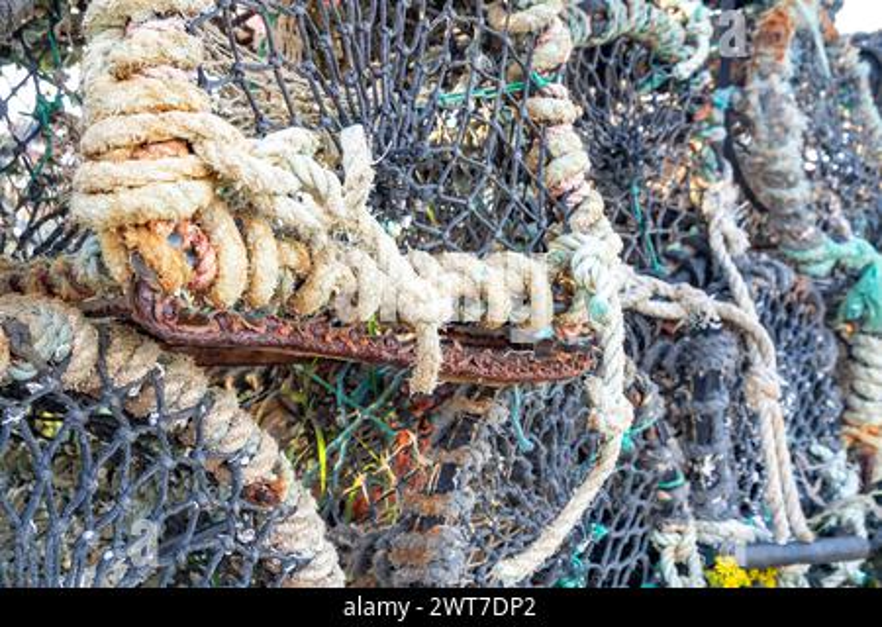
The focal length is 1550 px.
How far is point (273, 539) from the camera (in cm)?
110.4
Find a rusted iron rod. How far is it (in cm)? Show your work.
Position in the image: (345, 343)
Edges: (134, 320), (588, 367)
Apparent size = √((588 - 134)² + (367 - 320)²) = 456 px
Actual size ≈ 30.0 cm
Distance from the camera = focal length × actual size / apparent size = 1550 × 30.0 / 456 = 102.0 cm
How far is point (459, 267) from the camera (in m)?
1.062
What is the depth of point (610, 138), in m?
1.417
